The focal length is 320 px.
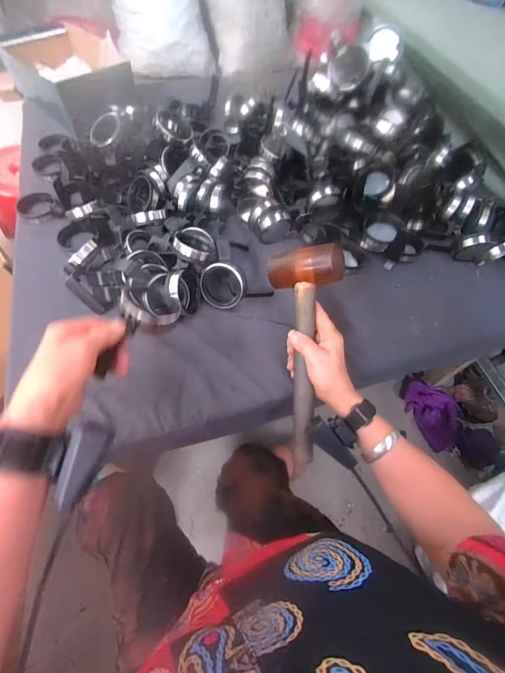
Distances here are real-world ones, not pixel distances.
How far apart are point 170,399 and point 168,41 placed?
2.167 metres

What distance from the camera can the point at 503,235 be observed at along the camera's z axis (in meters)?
0.599

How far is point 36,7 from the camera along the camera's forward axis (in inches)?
67.08

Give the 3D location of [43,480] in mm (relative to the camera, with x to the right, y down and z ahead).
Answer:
(-182, 125, 276)

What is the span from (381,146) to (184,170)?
363 millimetres

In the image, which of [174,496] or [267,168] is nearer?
[267,168]

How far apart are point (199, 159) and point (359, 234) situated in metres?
0.338

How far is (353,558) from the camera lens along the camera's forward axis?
284 millimetres

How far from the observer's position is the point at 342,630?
333mm

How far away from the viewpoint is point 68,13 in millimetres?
1744

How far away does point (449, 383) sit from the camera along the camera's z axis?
3.335 ft

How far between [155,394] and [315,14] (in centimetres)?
239.6

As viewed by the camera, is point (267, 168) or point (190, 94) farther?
point (190, 94)

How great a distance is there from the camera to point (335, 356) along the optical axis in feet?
1.344

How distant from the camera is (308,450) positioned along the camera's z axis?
42.5cm

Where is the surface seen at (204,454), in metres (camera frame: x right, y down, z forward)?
(-0.133, 0.324, 0.870)

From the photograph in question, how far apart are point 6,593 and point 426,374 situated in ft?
3.277

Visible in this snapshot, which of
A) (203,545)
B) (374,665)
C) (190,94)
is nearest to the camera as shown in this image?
(374,665)

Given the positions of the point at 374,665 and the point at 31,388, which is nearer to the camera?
the point at 31,388

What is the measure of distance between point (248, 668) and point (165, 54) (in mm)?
2434

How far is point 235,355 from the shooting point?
0.478 metres

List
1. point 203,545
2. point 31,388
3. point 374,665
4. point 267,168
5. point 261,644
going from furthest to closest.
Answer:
point 203,545 → point 267,168 → point 374,665 → point 31,388 → point 261,644

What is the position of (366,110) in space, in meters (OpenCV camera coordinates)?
(0.201, -0.397, 0.556)
